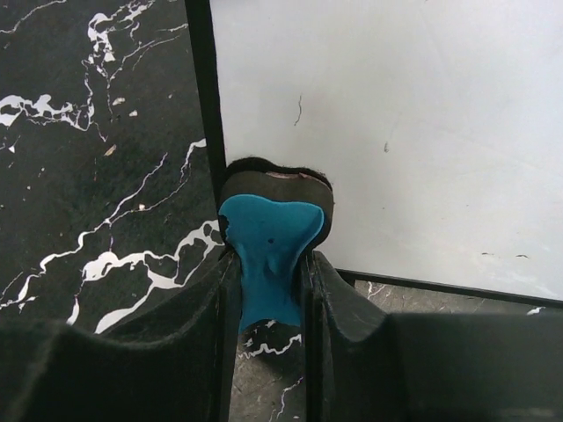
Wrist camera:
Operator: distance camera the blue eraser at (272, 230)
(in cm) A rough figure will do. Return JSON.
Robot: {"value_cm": 12}
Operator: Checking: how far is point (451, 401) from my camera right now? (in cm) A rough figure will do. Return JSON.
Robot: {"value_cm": 3}
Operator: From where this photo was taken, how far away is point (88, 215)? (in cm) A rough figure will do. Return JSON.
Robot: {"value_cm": 21}
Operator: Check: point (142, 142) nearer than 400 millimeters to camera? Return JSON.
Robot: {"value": true}
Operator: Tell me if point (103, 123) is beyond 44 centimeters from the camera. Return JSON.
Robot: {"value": false}
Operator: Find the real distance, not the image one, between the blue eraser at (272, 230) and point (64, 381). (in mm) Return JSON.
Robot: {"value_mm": 92}
